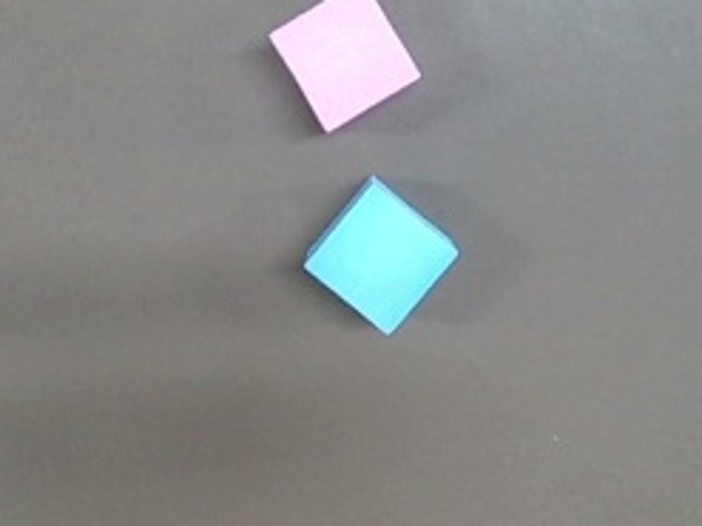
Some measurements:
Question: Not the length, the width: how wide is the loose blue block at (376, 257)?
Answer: I'd estimate 6.3 centimeters.

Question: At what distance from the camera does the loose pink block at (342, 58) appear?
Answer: That's 58.8 centimeters.

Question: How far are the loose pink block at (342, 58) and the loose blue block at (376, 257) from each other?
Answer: I get 10.8 centimeters.

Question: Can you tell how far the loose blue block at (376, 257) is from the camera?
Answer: Its depth is about 59.5 centimeters.

